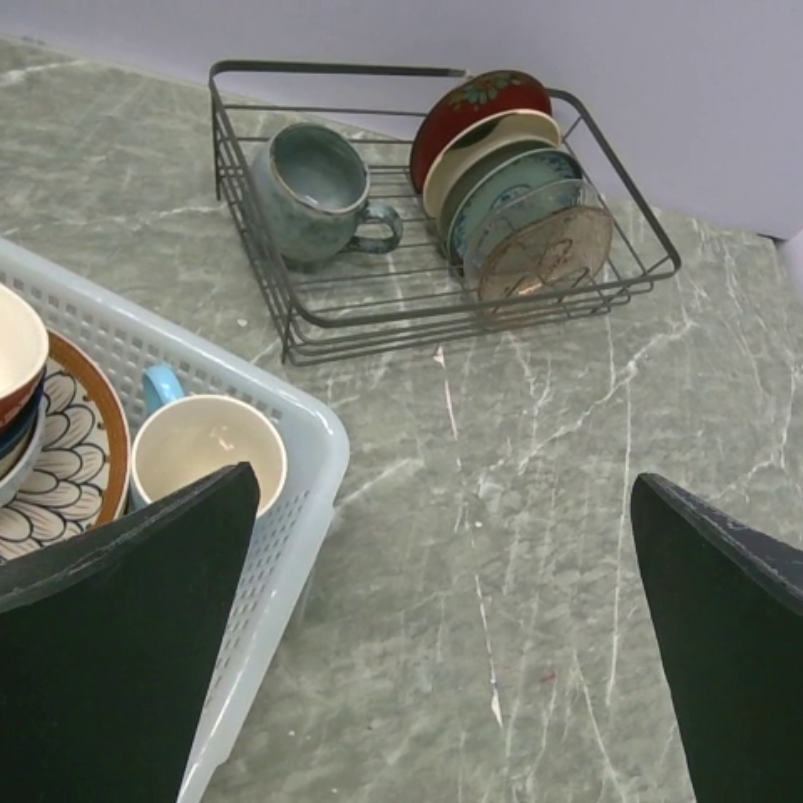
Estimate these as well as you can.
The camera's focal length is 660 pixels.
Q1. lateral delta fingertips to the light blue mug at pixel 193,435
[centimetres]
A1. 16.2 centimeters left

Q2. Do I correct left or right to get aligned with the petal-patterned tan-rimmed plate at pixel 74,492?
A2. Left

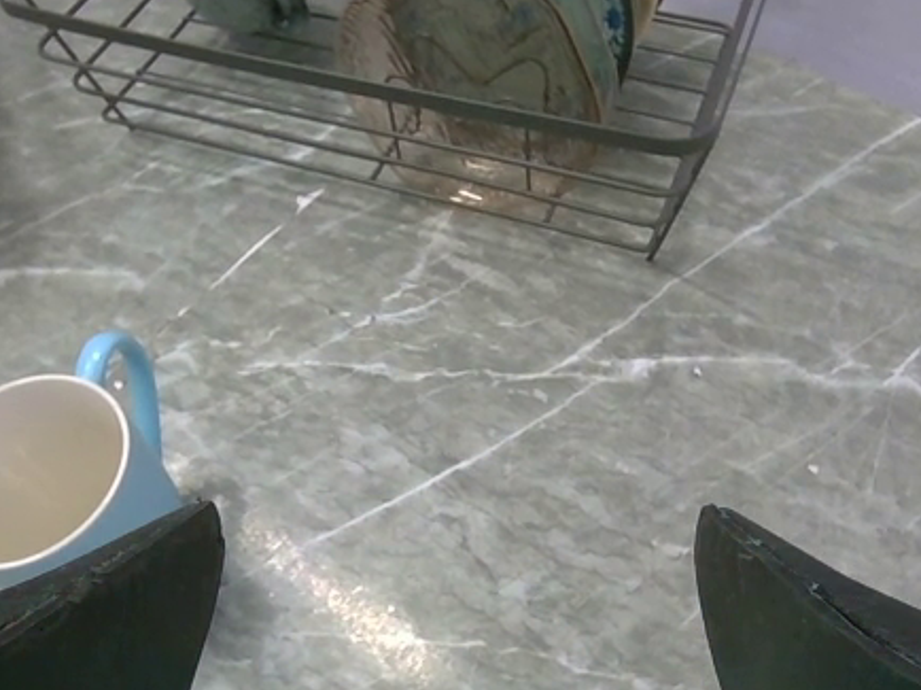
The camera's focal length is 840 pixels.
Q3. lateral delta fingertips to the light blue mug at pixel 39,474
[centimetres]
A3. 18.6 centimeters left

